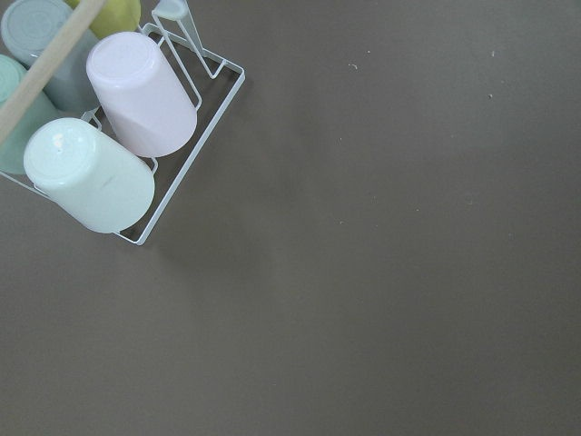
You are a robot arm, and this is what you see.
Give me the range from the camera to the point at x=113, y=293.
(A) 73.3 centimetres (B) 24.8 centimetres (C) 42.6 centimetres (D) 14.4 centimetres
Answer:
(C)
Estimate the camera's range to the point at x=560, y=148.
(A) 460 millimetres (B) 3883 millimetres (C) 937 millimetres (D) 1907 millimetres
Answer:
(A)
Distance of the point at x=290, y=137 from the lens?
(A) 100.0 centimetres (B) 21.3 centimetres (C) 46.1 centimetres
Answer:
(C)
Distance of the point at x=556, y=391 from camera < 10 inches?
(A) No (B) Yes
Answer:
(A)
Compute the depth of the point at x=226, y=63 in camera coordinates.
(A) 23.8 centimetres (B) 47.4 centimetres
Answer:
(B)
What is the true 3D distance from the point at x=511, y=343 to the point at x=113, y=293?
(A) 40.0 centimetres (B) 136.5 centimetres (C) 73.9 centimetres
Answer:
(A)
